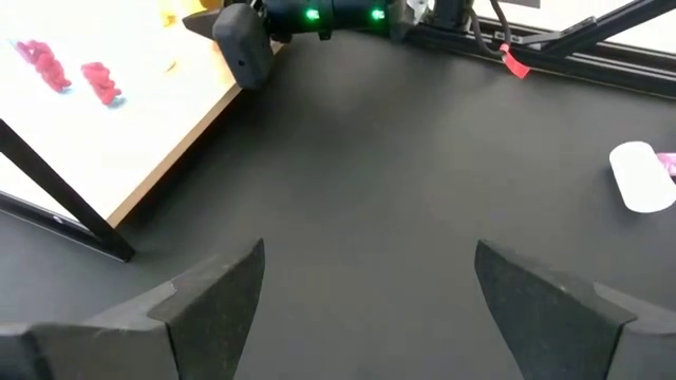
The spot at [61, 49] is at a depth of 35 cm.
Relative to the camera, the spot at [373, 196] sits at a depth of 30 cm.
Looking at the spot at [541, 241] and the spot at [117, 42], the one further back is the spot at [117, 42].
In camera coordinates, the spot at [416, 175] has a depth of 32 cm.
